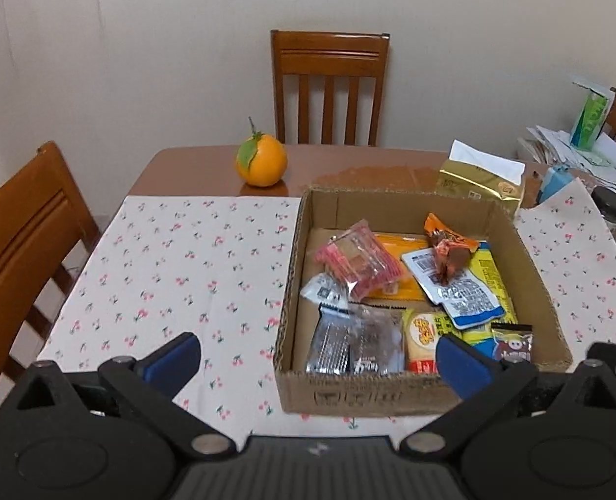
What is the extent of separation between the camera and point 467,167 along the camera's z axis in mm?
504

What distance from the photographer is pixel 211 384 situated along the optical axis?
0.32 meters

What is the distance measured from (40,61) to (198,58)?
0.74m

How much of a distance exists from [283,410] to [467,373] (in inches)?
8.90

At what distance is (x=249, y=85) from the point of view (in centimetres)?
119.7

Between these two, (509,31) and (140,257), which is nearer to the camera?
(140,257)

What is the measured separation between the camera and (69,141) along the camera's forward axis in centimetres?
132.3

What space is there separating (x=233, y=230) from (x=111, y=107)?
1.16 m

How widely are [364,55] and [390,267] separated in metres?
0.96

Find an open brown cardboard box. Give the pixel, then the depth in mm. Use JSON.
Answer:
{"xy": [372, 394], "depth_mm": 263}

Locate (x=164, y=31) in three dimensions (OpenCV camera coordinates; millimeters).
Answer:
(-510, -768, 1046)

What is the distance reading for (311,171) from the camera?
599 millimetres

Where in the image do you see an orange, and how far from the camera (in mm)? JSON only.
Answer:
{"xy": [261, 161], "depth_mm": 522}

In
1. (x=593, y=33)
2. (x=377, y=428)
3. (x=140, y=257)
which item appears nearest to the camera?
(x=377, y=428)

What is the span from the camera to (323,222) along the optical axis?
18.14 inches

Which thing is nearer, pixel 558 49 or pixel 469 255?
pixel 469 255

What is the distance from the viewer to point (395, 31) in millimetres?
1052

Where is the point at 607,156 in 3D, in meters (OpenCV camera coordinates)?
(1.156, -0.365, 1.021)

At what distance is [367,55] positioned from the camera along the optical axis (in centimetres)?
105.6
